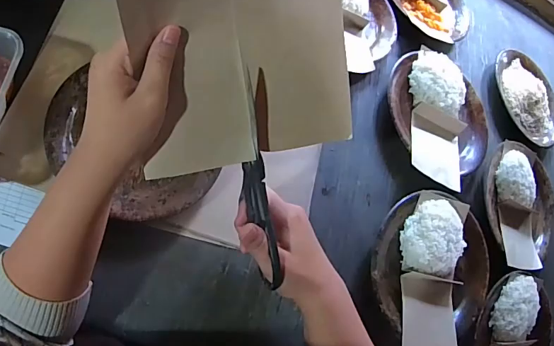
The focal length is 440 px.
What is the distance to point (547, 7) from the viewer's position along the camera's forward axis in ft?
2.713

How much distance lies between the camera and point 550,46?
31.69 inches

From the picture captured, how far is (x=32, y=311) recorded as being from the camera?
29.8 cm

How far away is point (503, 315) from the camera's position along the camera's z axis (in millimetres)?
513

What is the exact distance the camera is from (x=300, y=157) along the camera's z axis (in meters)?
0.505

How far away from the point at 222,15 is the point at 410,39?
0.403 m

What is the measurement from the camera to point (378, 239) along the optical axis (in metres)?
0.486

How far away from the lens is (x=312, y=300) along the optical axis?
1.223ft

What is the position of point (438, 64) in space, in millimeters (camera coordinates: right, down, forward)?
(238, -140, 581)

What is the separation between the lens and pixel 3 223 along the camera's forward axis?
37.1 centimetres

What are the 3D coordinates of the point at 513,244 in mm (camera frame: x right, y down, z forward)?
(350, 115, 561)

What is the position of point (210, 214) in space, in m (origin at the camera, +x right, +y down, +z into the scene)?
(-0.068, 0.043, 0.451)

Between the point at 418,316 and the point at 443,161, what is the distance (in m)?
0.198

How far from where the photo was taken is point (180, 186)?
43.7cm
